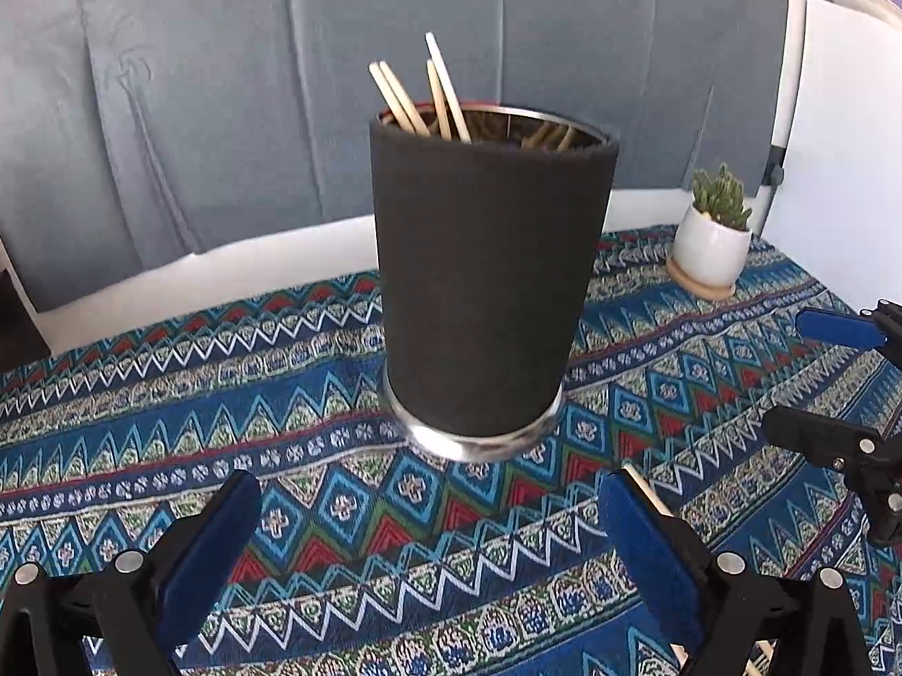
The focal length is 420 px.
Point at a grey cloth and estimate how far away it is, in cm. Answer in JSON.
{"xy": [165, 87], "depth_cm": 27.0}
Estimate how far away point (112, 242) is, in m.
0.346
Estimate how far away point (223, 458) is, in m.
0.223
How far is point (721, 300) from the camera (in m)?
0.342
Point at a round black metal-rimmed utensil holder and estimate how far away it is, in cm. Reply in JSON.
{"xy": [488, 232], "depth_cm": 14.3}
